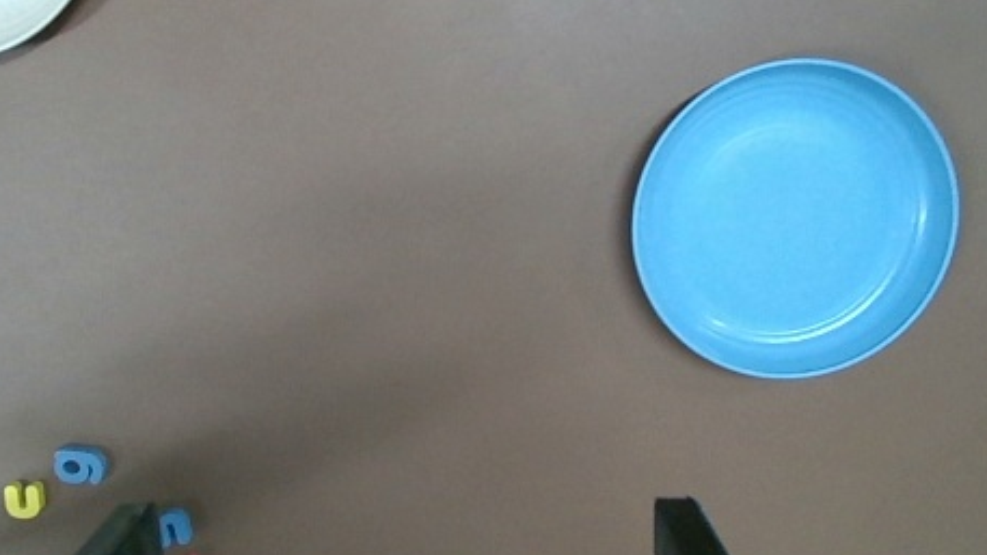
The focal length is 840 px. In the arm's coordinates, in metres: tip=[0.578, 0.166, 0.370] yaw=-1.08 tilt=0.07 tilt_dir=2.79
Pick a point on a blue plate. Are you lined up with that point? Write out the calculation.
Blue plate: at (798, 193)
Going straight down, the gripper lands at: (471, 208)
Gap right in the image ≈ 0.205 m
Gap up in the image ≈ 0.007 m
Image right, in the arm's axes = (cos(yaw), sin(yaw)) = (cos(-1.08), sin(-1.08)) = (0.471, -0.882)
Image up, in the arm's axes = (-sin(yaw), cos(yaw)) = (0.882, 0.471)
Move = gap right × image right + gap up × image up = 0.205 × (0.471, -0.882) + 0.007 × (0.882, 0.471) = (0.103, -0.178) m
New position = tip + move = (0.578, 0.166) + (0.103, -0.178) = (0.681, -0.012) m
Distance to move = √(0.103² + (-0.178)²) = 0.206 m
Lined up (within 0.02 m)? 0.206 ≥ 0.02, so no
